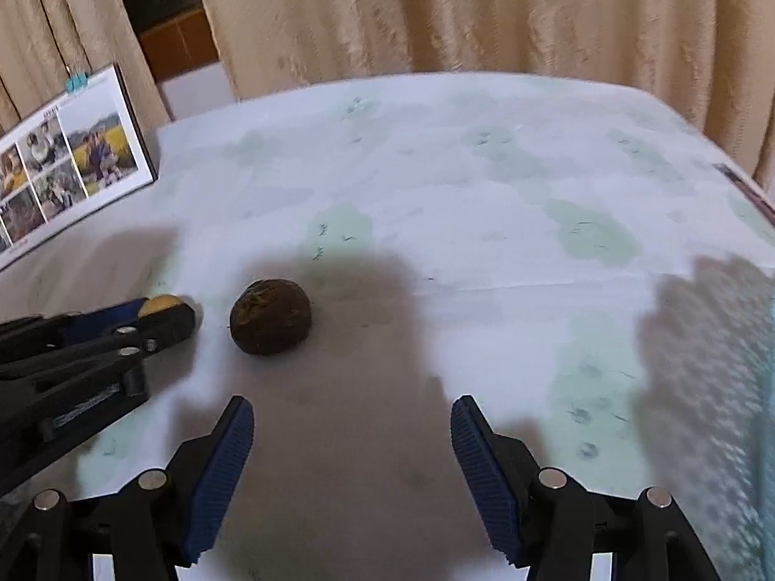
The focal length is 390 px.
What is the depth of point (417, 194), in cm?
23.6
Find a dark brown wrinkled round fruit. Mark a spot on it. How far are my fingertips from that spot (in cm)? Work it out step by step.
Where the fingertips would meet: pixel (352, 412), depth: about 12.9 cm
Dark brown wrinkled round fruit: pixel (270, 318), depth: about 16.3 cm
Ahead = object depth - fingertip depth = 16.3 - 12.9 = 3.4 cm
Right of the fingertips: about -3.5 cm
Down from the fingertips: about -3.1 cm
Straight-line distance = sqrt(ahead^2 + right^2 + down^2) = sqrt(3.4^2 + (-3.5)^2 + (-3.1)^2) = 5.8 cm
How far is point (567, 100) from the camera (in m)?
0.309
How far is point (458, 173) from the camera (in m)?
0.246
